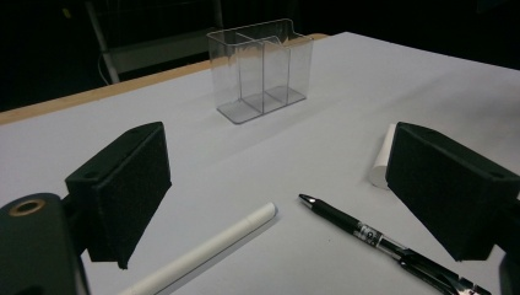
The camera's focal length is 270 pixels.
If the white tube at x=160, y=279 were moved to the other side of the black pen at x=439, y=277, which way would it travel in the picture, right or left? right
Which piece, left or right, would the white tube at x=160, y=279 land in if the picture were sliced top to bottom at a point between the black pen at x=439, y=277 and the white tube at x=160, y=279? left
